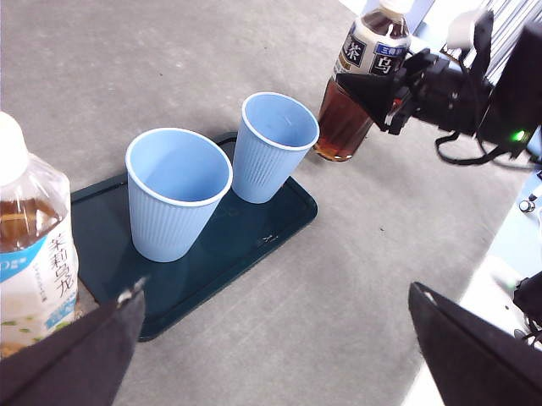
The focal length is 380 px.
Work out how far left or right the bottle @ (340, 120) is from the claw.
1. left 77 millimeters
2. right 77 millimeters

2

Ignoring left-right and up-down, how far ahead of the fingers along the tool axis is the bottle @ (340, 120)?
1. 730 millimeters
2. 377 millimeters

2

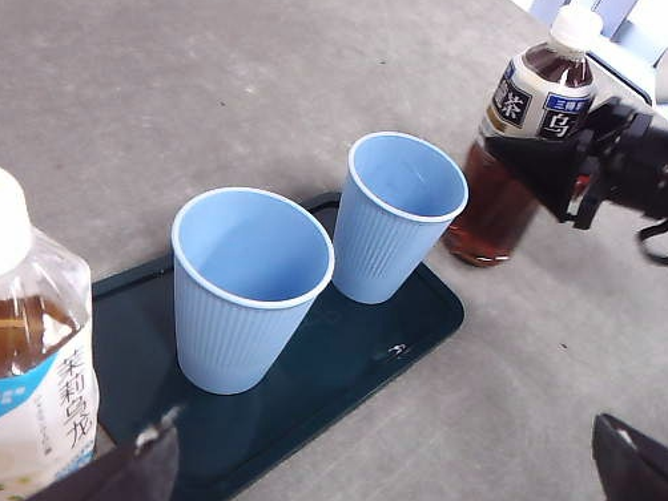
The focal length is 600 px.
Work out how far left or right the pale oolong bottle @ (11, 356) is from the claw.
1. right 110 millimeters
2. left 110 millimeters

2

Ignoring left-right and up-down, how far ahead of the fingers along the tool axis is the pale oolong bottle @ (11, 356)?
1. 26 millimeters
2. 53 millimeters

2

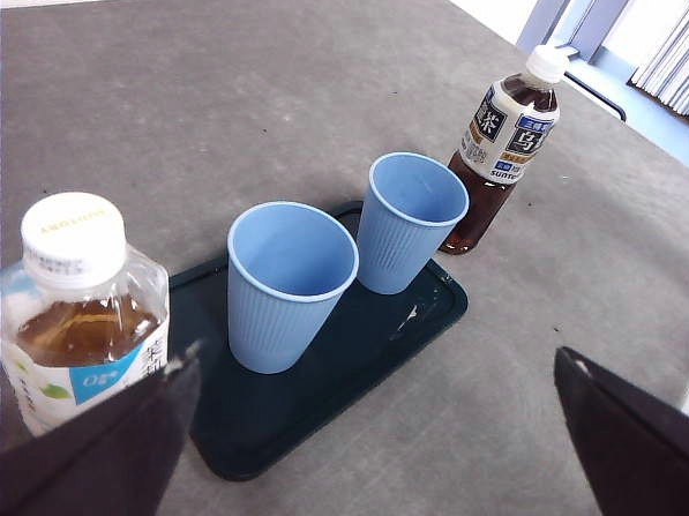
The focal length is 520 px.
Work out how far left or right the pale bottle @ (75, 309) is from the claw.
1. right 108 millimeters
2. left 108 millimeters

2

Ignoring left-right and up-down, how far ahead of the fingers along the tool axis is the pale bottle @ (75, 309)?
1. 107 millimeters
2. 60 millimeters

2

